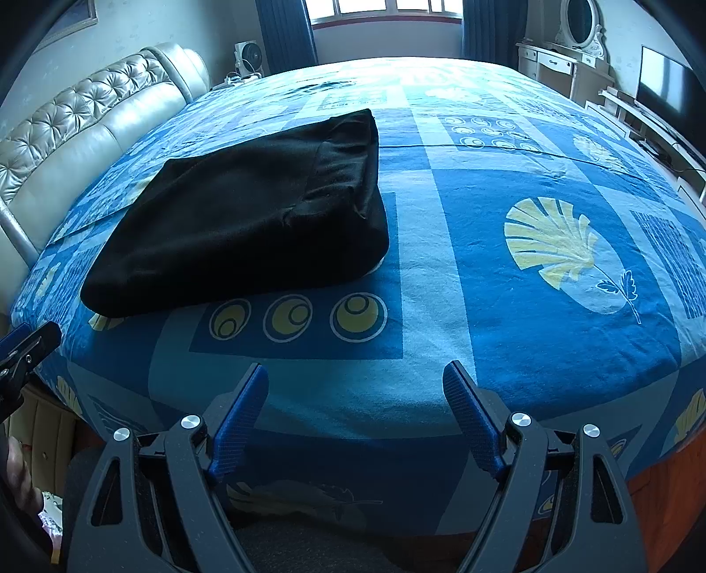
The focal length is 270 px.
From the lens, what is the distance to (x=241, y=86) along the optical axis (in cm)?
112.2

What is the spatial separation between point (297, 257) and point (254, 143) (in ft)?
0.507

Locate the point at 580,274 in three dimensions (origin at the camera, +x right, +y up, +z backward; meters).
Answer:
(0.175, 0.017, -0.158)

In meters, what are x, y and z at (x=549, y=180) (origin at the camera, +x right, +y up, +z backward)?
(0.223, 0.134, -0.232)

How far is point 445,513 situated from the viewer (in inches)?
3.89

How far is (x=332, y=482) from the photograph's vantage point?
4.59 inches

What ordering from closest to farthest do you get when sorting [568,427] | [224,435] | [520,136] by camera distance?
1. [224,435]
2. [568,427]
3. [520,136]

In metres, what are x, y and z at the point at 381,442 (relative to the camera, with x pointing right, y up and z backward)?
(0.013, -0.076, -0.124)

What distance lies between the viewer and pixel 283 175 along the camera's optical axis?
0.194m

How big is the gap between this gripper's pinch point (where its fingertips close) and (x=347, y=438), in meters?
0.038

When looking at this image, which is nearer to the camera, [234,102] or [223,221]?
[223,221]

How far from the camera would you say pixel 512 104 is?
16.52 inches

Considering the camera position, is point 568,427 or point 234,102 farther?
point 234,102

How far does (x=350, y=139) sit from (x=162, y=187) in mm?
226

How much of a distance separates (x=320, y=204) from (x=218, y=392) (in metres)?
0.131

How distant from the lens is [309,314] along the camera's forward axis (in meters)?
0.171

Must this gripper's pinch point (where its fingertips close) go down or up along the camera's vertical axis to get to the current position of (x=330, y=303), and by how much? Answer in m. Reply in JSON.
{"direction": "up", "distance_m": 0.031}

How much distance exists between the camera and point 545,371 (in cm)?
12.6

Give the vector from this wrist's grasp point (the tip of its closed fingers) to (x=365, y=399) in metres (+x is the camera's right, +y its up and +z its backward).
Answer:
(0.004, -0.018, -0.006)

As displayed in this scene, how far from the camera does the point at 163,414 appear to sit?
0.142m

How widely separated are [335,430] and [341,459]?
17 mm

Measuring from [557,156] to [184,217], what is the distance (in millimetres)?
459

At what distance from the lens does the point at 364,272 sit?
177 mm

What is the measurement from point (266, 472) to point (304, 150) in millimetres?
238

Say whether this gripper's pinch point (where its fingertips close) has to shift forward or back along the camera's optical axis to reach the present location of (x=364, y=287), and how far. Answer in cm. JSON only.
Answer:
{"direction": "forward", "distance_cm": 4.9}

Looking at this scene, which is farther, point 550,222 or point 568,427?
point 550,222

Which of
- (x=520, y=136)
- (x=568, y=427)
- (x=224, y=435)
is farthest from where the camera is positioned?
(x=520, y=136)
